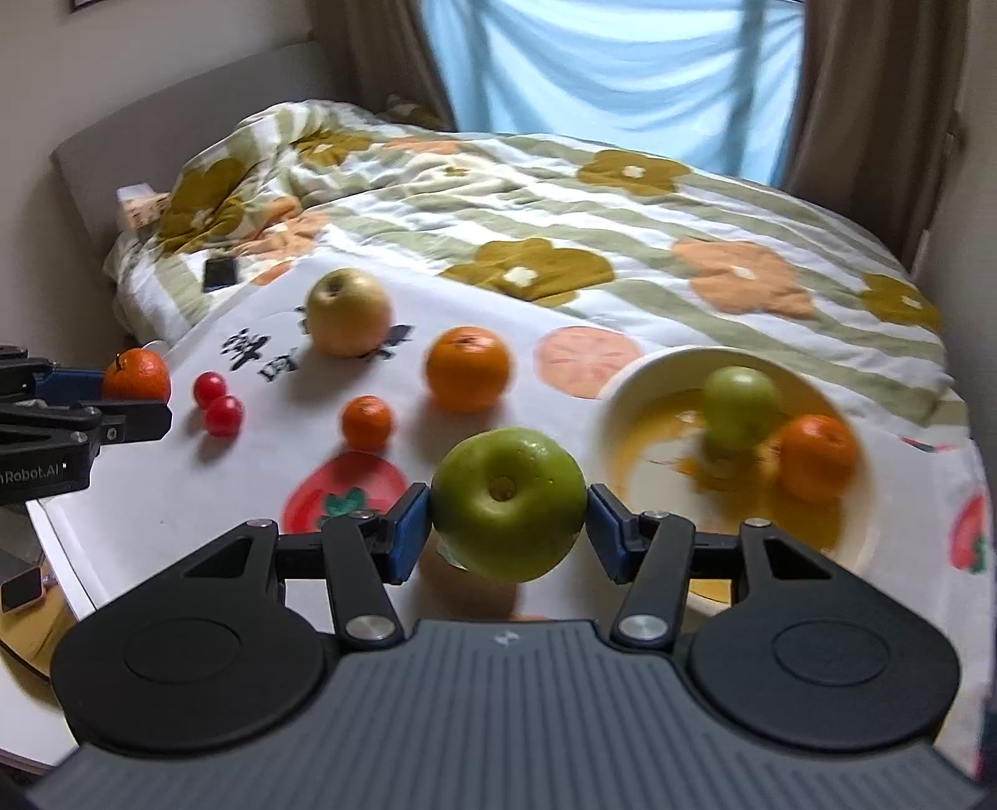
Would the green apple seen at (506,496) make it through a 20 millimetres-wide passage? Nope
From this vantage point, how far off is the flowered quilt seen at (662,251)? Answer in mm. Approx. 798 millimetres
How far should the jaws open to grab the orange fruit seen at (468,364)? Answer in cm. Approx. 5.6 centimetres
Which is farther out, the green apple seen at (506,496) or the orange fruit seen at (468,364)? The orange fruit
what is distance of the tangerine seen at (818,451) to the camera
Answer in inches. Approx. 9.0 inches
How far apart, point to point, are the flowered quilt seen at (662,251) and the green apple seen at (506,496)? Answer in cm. Approx. 78.1 centimetres
